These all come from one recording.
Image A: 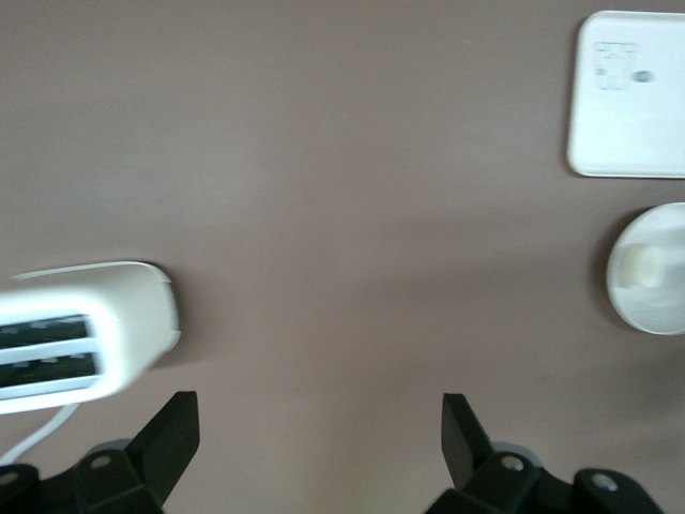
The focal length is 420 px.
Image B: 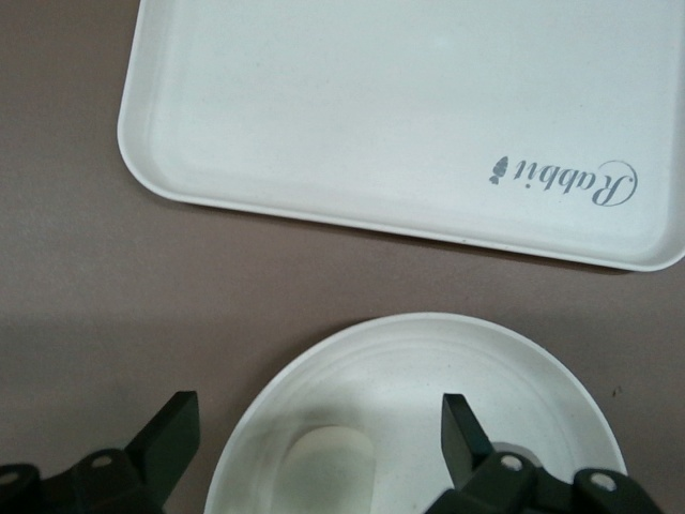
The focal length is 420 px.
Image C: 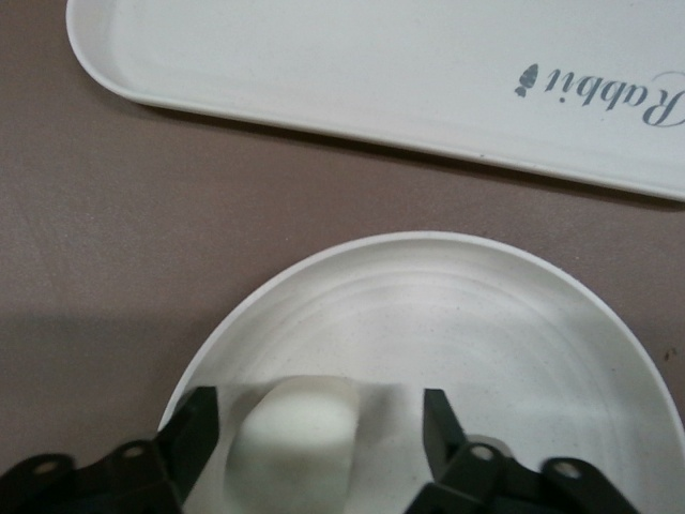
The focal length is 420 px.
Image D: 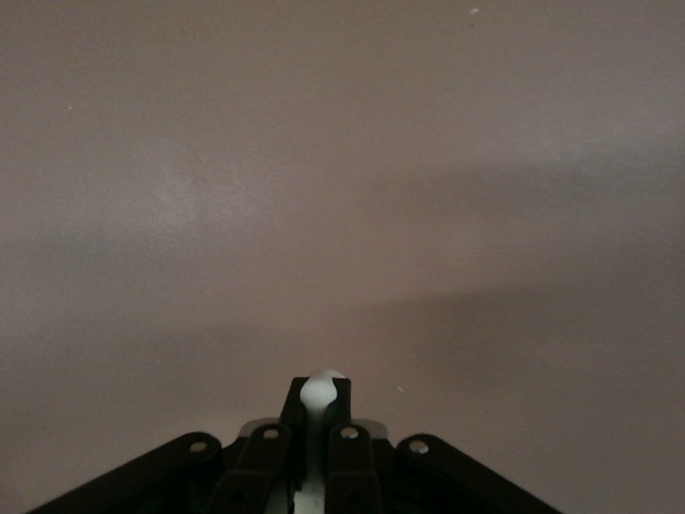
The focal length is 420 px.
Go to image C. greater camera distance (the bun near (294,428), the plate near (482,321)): plate
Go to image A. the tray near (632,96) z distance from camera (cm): 58.9
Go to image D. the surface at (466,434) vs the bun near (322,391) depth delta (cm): 14.7
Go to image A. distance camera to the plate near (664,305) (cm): 63.3
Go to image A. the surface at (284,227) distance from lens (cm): 58.1
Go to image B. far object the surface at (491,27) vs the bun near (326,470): surface at (491,27)
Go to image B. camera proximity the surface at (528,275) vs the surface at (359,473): surface at (359,473)
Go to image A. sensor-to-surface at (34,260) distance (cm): 56.0
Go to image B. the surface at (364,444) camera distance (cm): 18.7
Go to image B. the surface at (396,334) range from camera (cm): 19.2
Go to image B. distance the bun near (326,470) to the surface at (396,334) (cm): 6.6
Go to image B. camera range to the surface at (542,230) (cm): 22.3
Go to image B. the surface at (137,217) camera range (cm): 20.2
